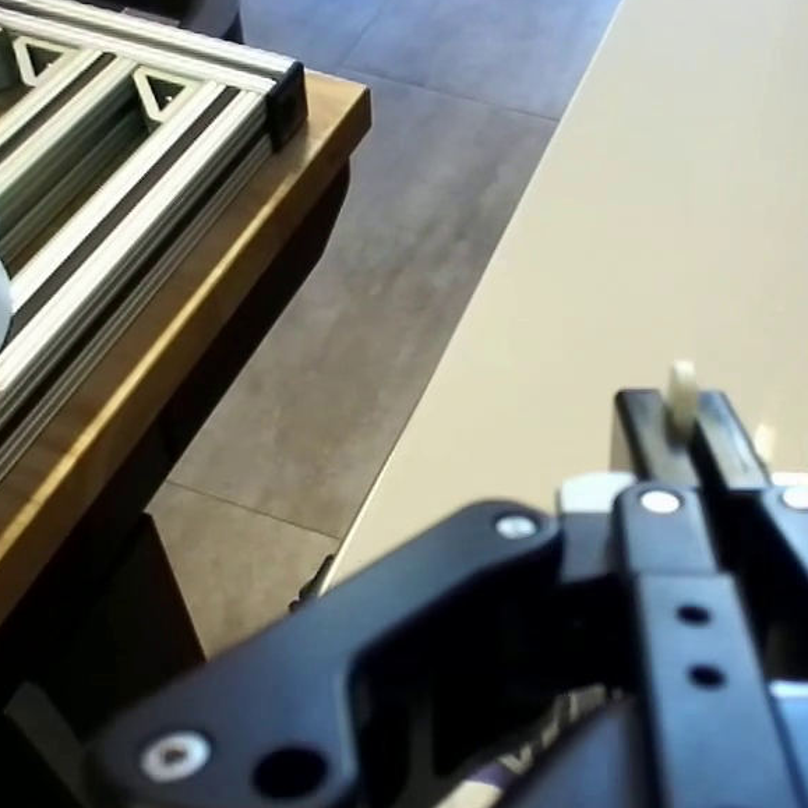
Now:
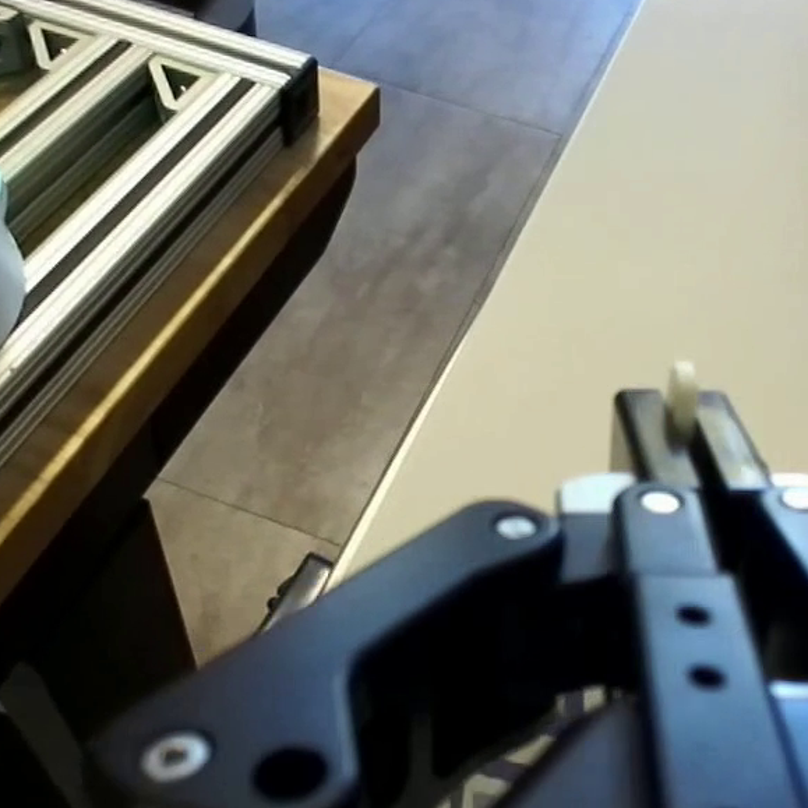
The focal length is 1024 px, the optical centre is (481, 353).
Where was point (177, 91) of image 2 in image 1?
[163, 101]
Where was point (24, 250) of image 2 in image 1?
[10, 270]
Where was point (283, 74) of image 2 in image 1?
[269, 80]
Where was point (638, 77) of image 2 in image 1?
[623, 69]
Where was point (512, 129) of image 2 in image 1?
[521, 120]
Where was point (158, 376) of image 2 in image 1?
[151, 390]
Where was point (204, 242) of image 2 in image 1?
[194, 253]
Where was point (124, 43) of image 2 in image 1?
[109, 56]
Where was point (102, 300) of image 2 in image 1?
[90, 317]
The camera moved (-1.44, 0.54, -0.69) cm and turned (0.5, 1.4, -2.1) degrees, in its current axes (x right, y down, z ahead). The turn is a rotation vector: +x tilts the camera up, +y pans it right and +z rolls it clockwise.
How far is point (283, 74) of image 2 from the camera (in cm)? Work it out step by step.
In image 1: (269, 80)
Lens distortion: small
With the camera's turn undone = (269, 80) rotated by (-0.5, -1.4, 2.1) degrees = (253, 80)
Shift in x = 253 - 283 = -30 px
Pixels from centre = 253 - 481 = -228 px
Depth = (focal length × move right - pixels from centre × move ahead) / shift = (1024 × (-1.44) - (-228) × (-0.69)) / (-30) = (-1474.56 - 157.32) / (-30) = -1631.88 / (-30) = 54.4 cm
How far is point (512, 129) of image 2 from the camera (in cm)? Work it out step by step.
In image 1: (521, 120)
Lens distortion: small
With the camera's turn undone = (521, 120) rotated by (-0.5, -1.4, 2.1) degrees = (504, 131)
Shift in x = 504 - 512 = -8 px, too small to triangulate
Depth ≈ 181.2 cm
